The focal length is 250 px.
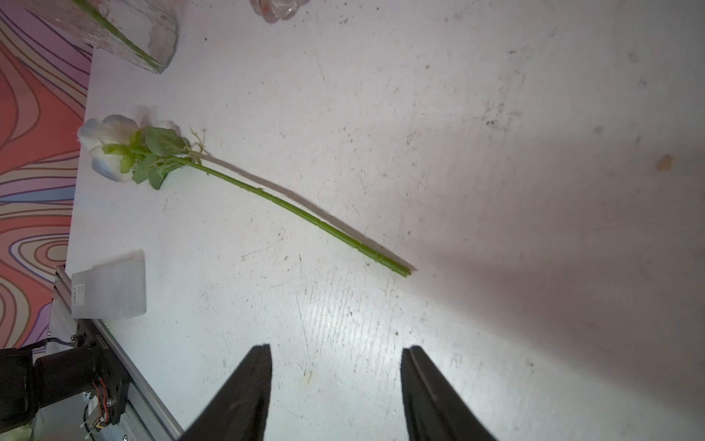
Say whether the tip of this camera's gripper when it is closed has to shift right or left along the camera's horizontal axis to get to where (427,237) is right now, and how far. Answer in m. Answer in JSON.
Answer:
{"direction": "right", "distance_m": 0.053}

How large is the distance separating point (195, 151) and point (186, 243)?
10.1 centimetres

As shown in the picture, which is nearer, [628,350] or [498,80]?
[628,350]

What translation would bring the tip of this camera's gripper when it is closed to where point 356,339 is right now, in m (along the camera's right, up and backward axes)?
(0.011, -0.028, -0.080)

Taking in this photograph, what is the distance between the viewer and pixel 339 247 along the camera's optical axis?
0.611 feet

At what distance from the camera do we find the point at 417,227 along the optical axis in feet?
0.517

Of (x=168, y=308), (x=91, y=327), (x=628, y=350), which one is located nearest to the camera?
(x=628, y=350)

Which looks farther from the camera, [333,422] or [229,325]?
[229,325]

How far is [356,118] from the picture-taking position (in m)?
0.183

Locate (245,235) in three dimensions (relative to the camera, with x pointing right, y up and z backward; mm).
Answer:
(-93, -14, -240)

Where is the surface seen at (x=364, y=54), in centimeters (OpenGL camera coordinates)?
(1.8, 11.4, -18.2)

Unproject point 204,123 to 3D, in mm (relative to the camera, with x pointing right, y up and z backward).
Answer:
(-157, 104, -284)

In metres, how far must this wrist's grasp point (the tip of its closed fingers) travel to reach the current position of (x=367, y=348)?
0.085

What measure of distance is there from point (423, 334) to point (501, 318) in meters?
0.044

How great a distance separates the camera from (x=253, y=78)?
0.244m

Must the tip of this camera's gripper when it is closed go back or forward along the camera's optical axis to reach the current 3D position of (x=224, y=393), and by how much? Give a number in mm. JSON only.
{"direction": "back", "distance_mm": 24}

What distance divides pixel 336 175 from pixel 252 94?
12.9 cm

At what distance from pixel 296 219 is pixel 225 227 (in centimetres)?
9.6

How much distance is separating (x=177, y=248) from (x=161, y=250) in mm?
39

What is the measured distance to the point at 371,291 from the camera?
0.172m

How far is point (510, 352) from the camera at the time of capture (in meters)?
0.130

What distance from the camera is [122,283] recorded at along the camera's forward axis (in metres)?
0.321

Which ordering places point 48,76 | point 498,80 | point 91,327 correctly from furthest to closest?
1. point 48,76
2. point 91,327
3. point 498,80

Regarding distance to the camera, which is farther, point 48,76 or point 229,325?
point 48,76

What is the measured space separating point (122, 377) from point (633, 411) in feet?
1.670

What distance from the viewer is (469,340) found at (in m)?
0.140

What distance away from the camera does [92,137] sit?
0.997 feet
